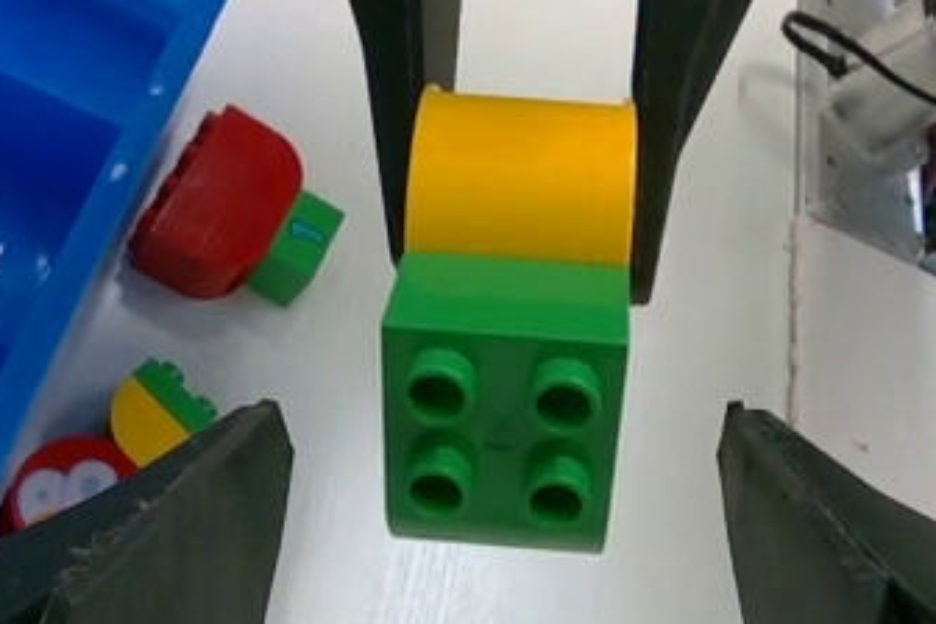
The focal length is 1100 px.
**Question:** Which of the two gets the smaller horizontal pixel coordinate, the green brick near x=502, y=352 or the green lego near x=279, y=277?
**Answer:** the green lego

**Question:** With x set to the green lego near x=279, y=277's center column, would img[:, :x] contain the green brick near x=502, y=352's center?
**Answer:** no

